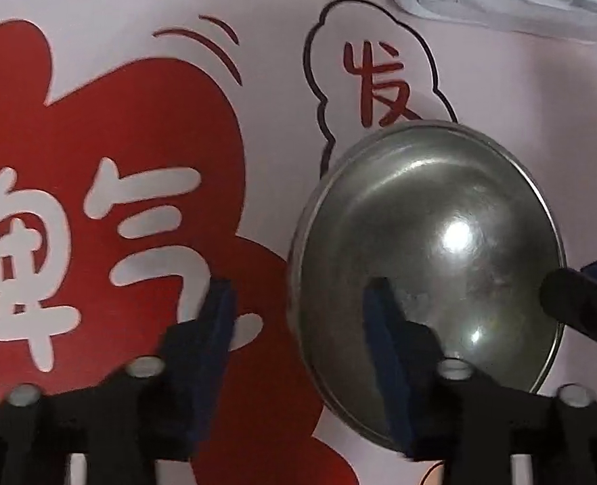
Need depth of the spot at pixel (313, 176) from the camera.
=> Around 17.0 centimeters.
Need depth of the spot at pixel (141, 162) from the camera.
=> Around 15.1 centimeters.
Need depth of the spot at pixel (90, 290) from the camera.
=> Around 14.0 centimeters.
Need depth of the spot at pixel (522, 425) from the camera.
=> Around 6.8 centimeters.
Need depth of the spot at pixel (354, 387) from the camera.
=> Around 11.1 centimeters.
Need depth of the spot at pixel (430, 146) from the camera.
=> Around 12.2 centimeters.
